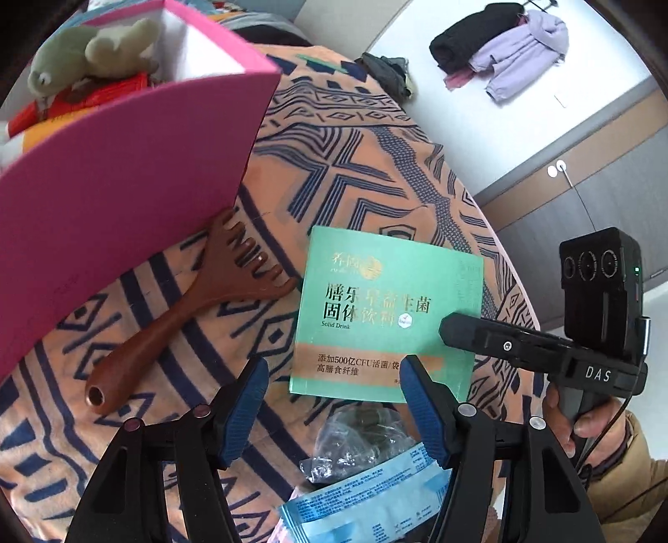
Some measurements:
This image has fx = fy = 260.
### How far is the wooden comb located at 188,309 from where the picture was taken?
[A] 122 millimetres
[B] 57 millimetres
[A]

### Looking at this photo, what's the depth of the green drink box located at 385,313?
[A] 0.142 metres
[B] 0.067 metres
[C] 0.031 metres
[A]

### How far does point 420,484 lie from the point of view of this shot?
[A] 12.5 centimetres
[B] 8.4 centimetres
[A]

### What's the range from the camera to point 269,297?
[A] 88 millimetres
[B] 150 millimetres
[B]

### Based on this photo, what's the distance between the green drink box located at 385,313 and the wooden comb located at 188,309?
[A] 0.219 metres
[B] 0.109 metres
[B]

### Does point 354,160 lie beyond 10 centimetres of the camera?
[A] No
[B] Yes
[B]

